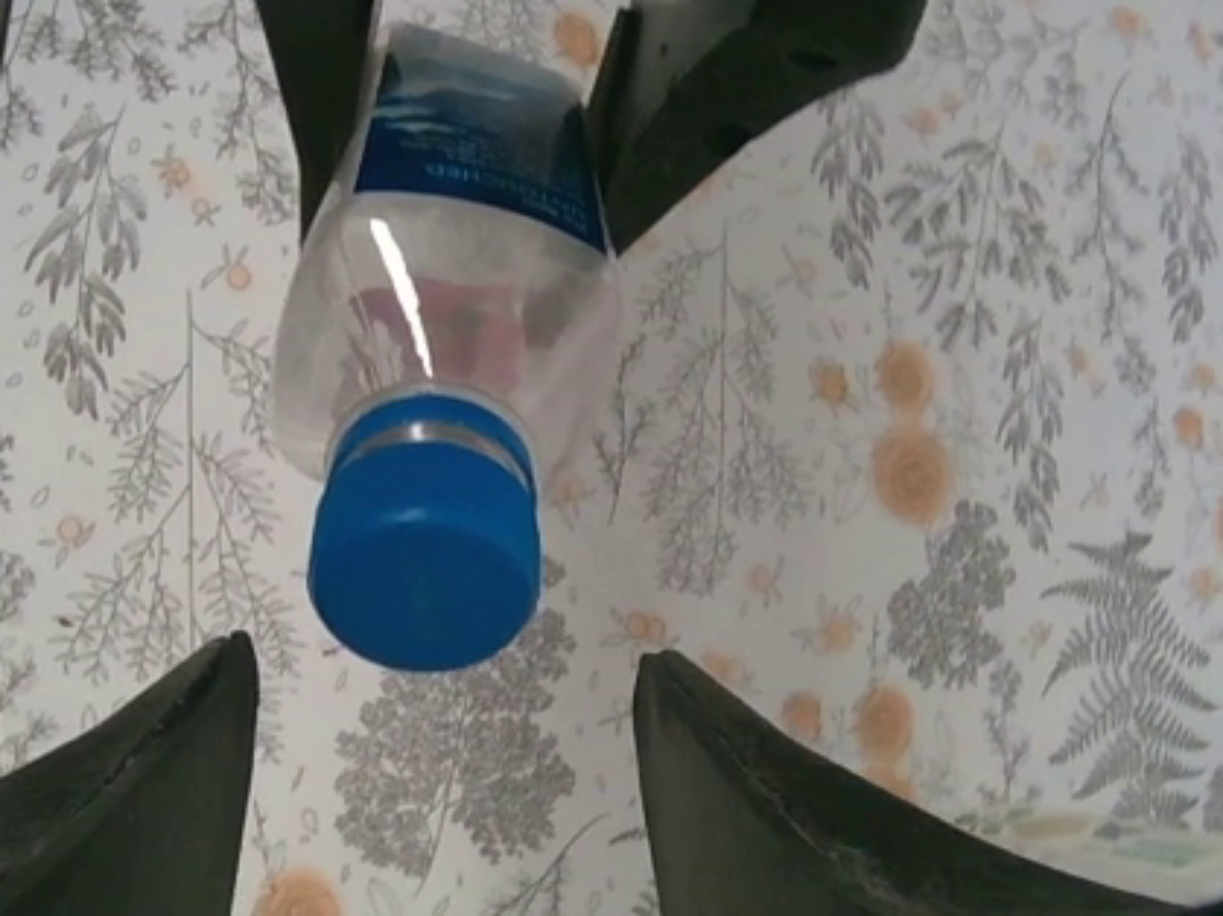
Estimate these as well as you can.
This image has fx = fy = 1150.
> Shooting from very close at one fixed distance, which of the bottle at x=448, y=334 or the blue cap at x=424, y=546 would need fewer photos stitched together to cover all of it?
the blue cap
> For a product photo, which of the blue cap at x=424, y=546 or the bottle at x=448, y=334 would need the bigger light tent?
the bottle
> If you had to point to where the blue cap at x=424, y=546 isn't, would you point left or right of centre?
right
